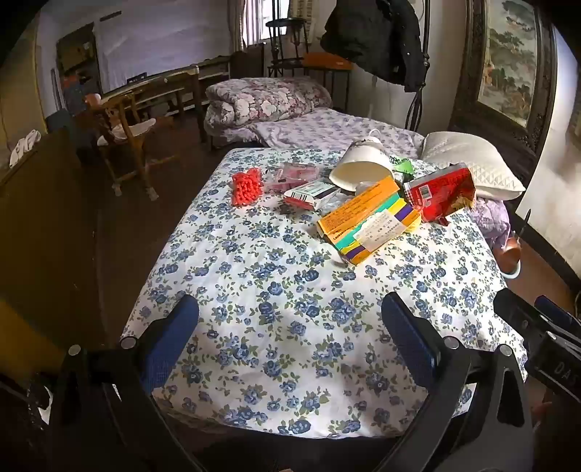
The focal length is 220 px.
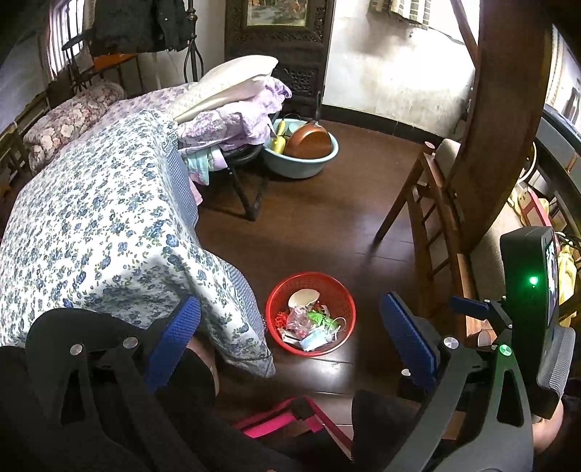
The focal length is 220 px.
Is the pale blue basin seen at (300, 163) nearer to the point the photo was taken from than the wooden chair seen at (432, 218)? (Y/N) N.
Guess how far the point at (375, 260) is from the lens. About 802mm.
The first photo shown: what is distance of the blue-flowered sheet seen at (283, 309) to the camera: About 208mm.
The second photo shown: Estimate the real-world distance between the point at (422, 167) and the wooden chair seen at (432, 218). About 143mm.
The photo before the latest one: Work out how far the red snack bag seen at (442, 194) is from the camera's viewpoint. About 256mm.
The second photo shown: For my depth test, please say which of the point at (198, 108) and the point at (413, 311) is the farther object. The point at (413, 311).
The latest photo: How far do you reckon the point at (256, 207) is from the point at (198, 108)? About 453mm.
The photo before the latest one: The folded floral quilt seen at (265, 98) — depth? About 1136mm.
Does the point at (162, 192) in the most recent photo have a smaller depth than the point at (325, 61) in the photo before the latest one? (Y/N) Y.
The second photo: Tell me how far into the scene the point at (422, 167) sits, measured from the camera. About 524mm.
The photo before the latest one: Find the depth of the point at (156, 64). About 1899mm.
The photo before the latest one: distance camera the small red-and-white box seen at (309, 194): About 263mm.
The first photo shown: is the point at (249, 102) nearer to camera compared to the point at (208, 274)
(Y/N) N.
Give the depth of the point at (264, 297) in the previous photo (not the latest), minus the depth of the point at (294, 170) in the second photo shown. -743mm.
